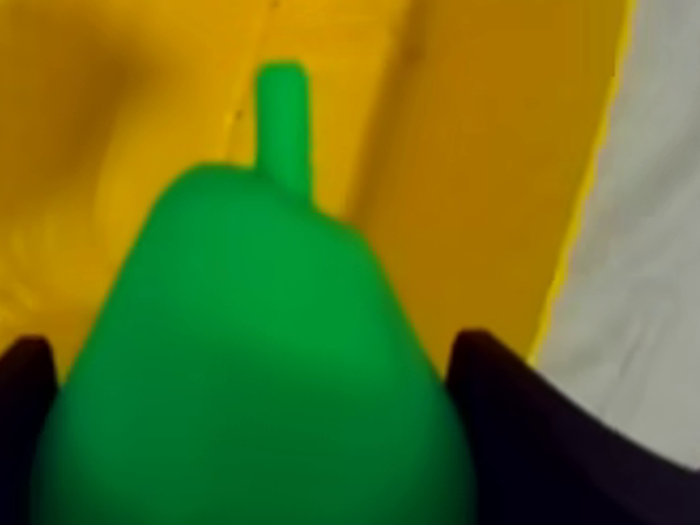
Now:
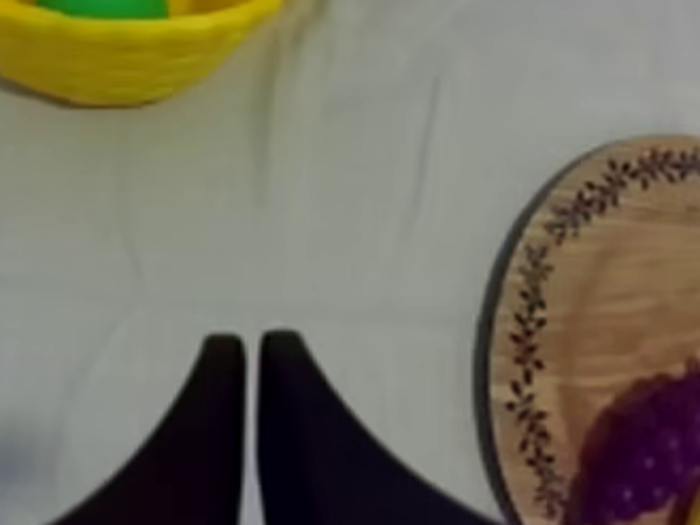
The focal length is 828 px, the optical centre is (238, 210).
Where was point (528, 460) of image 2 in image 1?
out of view
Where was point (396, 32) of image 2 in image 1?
[610, 272]
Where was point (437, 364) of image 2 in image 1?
out of view
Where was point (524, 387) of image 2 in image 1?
out of view
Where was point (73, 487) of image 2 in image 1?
out of view
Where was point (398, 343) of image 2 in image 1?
out of view
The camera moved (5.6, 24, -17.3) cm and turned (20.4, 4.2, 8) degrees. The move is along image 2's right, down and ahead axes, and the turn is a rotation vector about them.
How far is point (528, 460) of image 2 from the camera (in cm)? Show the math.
In image 1: out of view, so can't triangulate
Depth ≈ 42.5 cm
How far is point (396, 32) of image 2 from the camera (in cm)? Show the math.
In image 1: (610, 272)
Lens distortion: too large to triangulate
Depth ≈ 50.6 cm
